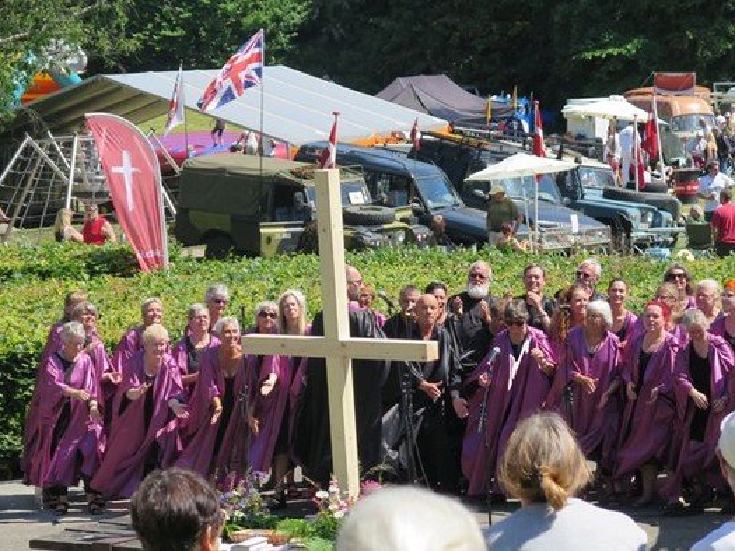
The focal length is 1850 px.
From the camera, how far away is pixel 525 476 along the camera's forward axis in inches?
217

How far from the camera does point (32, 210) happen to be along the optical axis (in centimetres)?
3330

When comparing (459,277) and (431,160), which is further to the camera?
(431,160)

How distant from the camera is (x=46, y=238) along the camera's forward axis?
31412 mm

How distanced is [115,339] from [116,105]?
747 inches

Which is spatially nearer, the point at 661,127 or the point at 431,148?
the point at 431,148

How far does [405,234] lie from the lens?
25142 mm

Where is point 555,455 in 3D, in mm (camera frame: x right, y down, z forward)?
(557, 534, 5509)

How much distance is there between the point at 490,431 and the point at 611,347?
1043mm

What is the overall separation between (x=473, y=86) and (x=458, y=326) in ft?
145

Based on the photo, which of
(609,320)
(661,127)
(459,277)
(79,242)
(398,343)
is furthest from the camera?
(661,127)

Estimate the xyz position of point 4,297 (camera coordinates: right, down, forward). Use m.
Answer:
(-3.37, 0.20, 17.21)

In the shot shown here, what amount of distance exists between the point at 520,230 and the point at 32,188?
10.3m

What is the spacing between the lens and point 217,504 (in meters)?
5.05

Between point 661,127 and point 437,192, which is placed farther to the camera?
point 661,127

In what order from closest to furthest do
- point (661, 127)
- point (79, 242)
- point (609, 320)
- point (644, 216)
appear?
1. point (609, 320)
2. point (79, 242)
3. point (644, 216)
4. point (661, 127)

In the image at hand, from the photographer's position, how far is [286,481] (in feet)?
43.2

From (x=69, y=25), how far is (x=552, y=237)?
23.9 ft

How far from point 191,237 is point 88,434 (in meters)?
13.0

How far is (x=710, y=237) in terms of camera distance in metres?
26.6

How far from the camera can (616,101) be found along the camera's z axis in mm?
40510

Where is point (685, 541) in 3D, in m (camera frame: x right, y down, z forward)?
(1.97, 1.65, 11.50)

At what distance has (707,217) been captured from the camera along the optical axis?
29948 millimetres
